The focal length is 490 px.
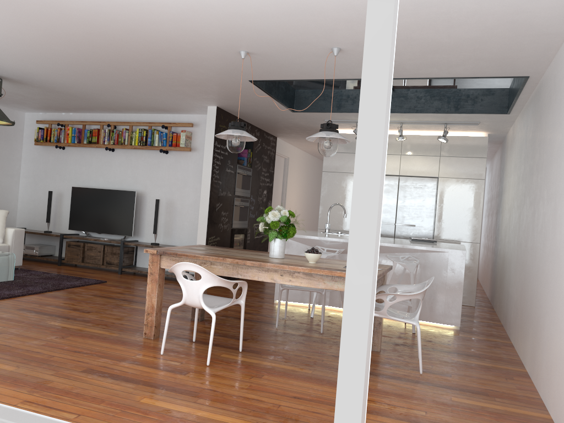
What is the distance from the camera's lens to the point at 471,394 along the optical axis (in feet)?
10.8

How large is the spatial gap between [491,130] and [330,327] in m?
3.87

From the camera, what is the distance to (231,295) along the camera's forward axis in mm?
6322

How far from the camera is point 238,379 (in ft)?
10.5

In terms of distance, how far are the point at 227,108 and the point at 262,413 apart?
4.85 meters

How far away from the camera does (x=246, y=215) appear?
7936 millimetres

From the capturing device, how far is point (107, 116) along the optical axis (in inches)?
313

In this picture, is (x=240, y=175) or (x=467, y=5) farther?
(x=240, y=175)

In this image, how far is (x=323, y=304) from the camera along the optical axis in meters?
4.65

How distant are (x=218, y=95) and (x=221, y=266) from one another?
290 centimetres

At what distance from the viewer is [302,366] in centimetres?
360

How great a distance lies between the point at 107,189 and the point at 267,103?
3275 mm

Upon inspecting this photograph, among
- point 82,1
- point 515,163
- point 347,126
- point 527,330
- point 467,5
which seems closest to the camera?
point 467,5

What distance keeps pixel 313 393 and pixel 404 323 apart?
2628 mm

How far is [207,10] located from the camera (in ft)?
11.4

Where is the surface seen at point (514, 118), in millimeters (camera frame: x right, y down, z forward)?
(2871, -1145, 6026)

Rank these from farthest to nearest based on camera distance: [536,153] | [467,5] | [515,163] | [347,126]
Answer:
[347,126] > [515,163] > [536,153] > [467,5]

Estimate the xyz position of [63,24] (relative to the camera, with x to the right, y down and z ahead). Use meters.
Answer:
(-1.78, -1.52, 3.98)

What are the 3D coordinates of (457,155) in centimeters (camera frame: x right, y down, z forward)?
(255, -81, 711)

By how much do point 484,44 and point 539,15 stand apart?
1.90ft

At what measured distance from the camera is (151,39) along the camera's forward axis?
4173 millimetres

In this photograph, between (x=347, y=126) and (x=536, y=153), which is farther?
(x=347, y=126)

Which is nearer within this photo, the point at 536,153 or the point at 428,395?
the point at 428,395
